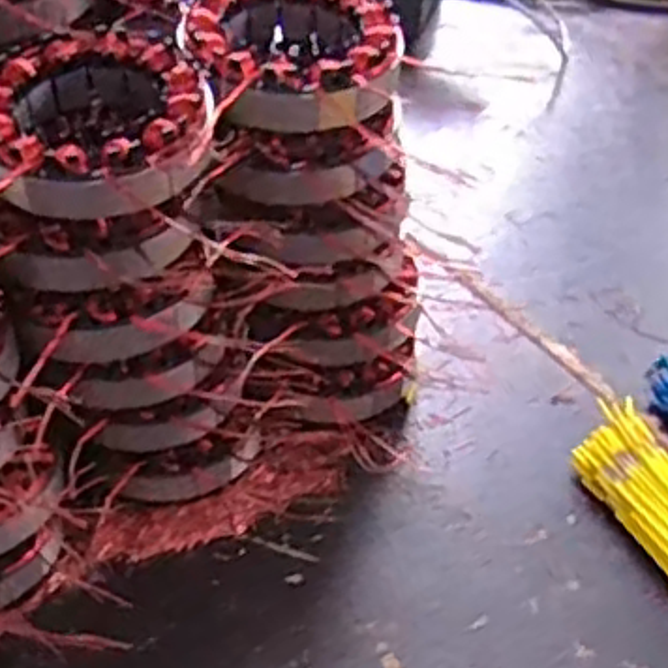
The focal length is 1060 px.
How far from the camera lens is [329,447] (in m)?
0.52

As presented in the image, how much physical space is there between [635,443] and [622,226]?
8.96 inches

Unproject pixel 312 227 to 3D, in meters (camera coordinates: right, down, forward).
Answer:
(-0.009, -0.044, 0.453)

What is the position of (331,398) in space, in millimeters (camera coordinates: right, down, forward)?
(-2, 31, 508)

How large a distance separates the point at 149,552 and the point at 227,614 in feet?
0.17

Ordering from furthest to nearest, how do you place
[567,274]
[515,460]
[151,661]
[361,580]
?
[567,274], [515,460], [361,580], [151,661]

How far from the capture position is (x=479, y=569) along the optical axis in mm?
467

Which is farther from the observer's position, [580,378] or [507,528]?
[580,378]

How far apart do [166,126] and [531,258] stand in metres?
0.32

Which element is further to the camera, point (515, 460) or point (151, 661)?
point (515, 460)

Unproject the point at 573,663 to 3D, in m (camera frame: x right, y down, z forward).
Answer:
(0.098, 0.136, 0.432)

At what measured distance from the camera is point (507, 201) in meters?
0.69

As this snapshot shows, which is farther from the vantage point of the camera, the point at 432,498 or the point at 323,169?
the point at 432,498

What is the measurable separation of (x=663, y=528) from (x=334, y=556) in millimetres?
145

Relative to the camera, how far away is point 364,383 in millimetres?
516

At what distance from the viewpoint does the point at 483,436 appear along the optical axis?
533 millimetres

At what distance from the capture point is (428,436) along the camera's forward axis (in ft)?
1.74

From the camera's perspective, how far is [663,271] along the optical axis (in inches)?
25.51

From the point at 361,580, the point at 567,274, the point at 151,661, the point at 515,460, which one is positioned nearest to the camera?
the point at 151,661

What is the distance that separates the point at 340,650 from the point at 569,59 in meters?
0.56

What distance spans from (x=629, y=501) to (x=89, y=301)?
0.26 meters

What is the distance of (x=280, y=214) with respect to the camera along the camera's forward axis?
450 mm

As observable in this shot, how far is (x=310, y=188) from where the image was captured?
0.44m
